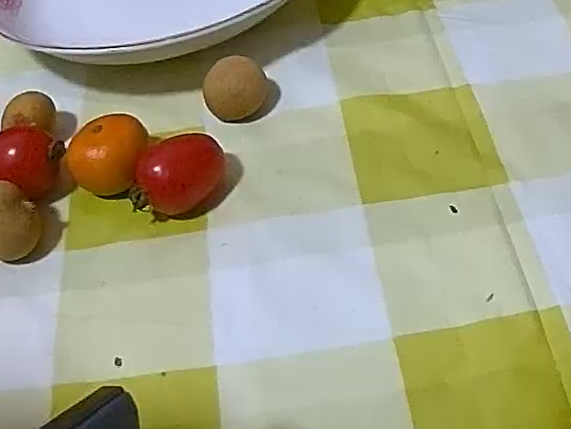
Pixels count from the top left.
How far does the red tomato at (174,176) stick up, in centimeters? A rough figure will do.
~2 cm.
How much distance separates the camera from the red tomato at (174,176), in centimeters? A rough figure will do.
~25 cm.
